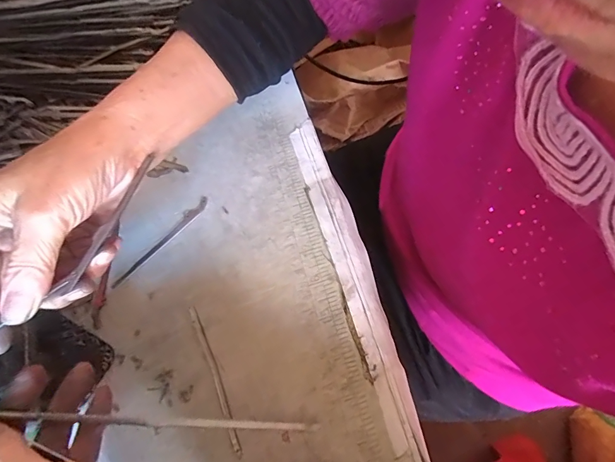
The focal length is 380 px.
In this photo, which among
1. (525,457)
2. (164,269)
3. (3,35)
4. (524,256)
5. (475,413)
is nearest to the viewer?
(524,256)

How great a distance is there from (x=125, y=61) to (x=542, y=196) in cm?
34.3

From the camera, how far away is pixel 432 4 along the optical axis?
0.758 ft

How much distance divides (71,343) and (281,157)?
0.197m

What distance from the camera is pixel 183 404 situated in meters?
0.266

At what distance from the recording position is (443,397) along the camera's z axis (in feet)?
1.255

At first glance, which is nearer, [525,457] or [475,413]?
[475,413]

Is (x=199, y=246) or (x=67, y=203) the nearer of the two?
(x=67, y=203)

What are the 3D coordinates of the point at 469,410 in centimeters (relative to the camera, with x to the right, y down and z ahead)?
(17.2, 18.8, 39.6)

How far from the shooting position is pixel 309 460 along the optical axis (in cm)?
24.6

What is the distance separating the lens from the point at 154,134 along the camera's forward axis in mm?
259

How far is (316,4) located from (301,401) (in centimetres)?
29.6

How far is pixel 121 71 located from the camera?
335 mm

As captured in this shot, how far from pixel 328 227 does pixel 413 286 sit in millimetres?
141

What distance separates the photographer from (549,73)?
0.176 metres

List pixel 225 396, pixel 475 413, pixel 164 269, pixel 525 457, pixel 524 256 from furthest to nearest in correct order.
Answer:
pixel 525 457 > pixel 475 413 > pixel 164 269 > pixel 225 396 > pixel 524 256

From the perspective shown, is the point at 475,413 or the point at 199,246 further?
the point at 475,413

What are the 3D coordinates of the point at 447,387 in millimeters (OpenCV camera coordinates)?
(142, 155, 377)

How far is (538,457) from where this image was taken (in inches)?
29.04

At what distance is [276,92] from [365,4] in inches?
4.08

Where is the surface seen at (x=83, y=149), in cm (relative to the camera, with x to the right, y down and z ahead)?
(-12.4, -4.7, 22.5)

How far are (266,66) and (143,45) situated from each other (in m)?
0.115

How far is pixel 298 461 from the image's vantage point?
247mm
